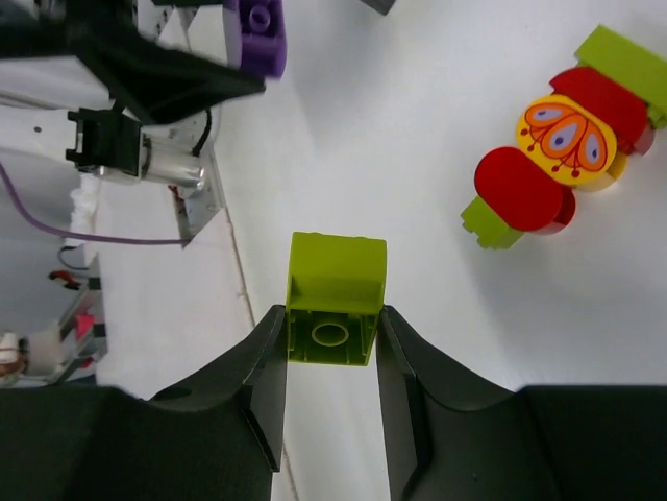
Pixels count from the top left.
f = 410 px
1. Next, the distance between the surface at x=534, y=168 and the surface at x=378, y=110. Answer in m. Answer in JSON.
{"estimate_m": 0.173}
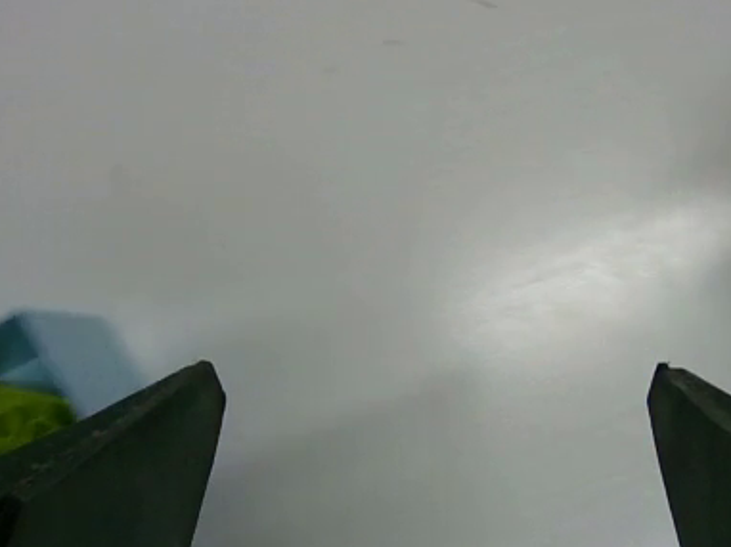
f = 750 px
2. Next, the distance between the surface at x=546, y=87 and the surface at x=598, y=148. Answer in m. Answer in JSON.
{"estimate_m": 0.038}
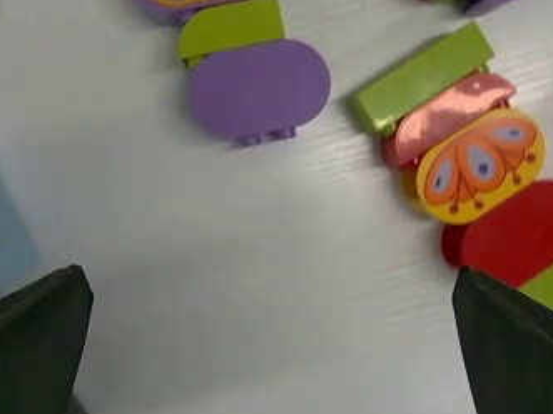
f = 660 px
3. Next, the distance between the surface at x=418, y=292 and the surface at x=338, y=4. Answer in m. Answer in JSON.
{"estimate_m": 0.148}
